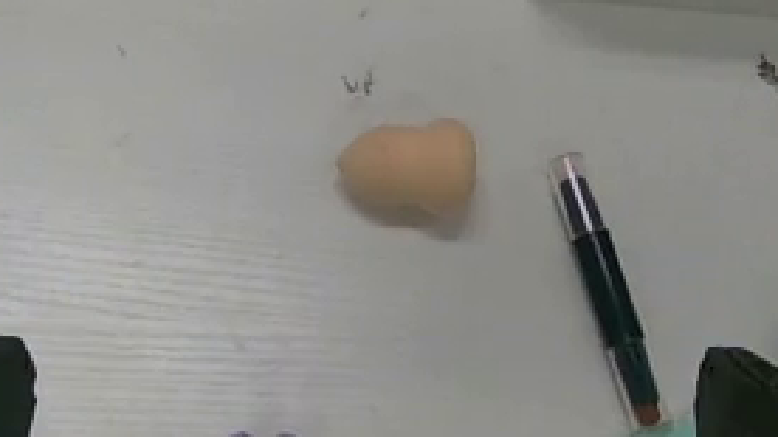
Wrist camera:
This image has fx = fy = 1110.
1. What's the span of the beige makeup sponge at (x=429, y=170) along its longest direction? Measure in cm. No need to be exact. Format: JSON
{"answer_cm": 6}
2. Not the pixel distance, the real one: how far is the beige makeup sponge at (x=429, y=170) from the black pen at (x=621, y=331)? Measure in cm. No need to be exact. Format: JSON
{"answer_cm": 10}
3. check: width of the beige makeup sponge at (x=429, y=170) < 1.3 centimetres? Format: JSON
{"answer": false}
